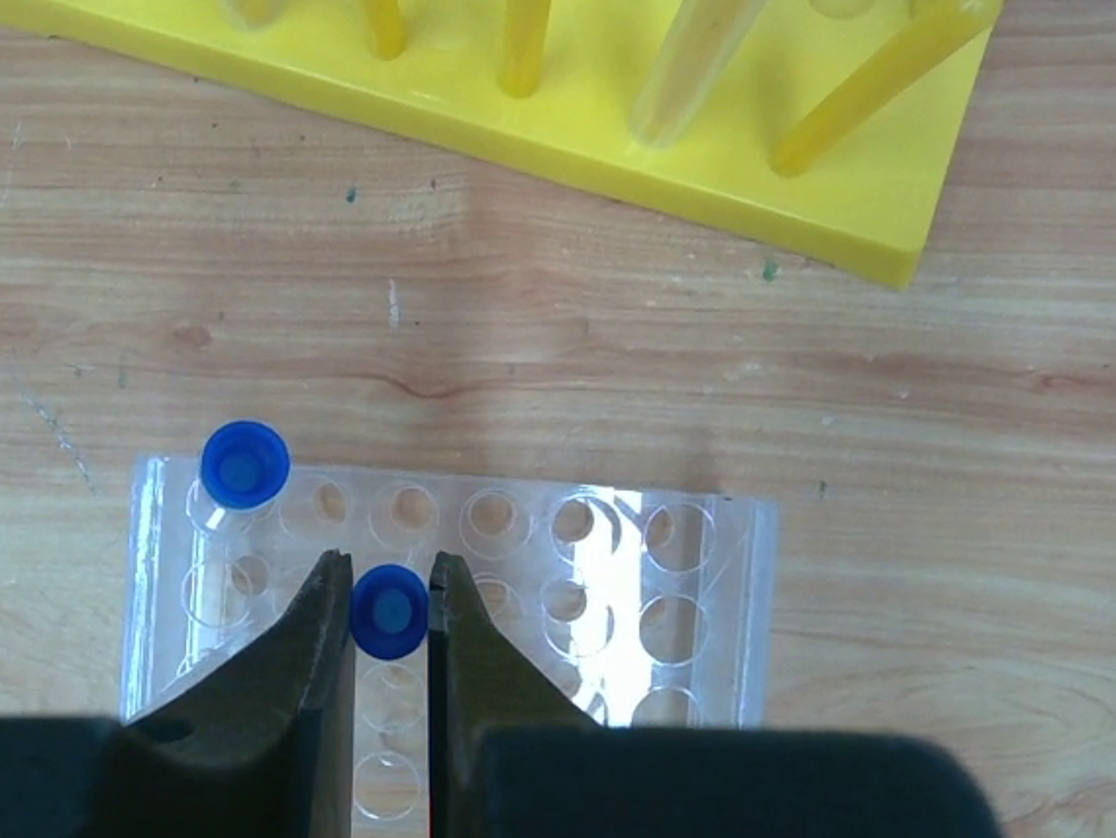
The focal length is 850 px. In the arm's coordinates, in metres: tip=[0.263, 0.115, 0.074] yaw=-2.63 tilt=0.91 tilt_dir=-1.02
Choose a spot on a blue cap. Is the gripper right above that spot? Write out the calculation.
Blue cap: pixel (242, 462)
Spot straight below the gripper: (400, 577)
Gap right in the image ≈ -0.025 m
Gap up in the image ≈ 0.020 m
Image right, in the arm's axes = (cos(yaw), sin(yaw)) = (cos(-2.63), sin(-2.63)) = (-0.872, -0.490)
Image up, in the arm's axes = (-sin(yaw), cos(yaw)) = (0.490, -0.872)
Move = gap right · image right + gap up · image up = -0.025 · (-0.872, -0.490) + 0.020 · (0.490, -0.872) = (0.032, -0.005) m
Goal = tip + move = (0.263, 0.115) + (0.032, -0.005) = (0.295, 0.110) m
Distance to move = √(0.032² + (-0.005)²) = 0.032 m
Lined up (within 0.02 m)? 0.032 ≥ 0.02, so no
